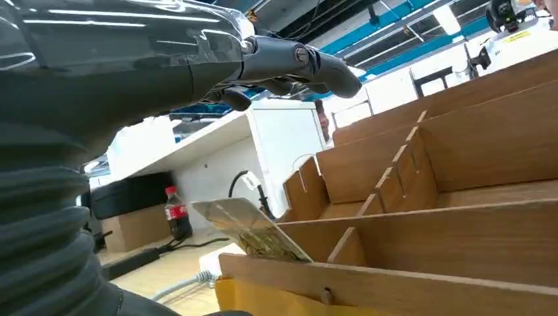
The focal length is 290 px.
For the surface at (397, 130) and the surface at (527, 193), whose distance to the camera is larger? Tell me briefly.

The surface at (397, 130) lies farther out.

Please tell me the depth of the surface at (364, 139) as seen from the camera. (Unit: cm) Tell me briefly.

I'd estimate 24.4 centimeters.

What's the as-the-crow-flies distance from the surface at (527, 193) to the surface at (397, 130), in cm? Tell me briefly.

The distance is about 8.9 centimeters.

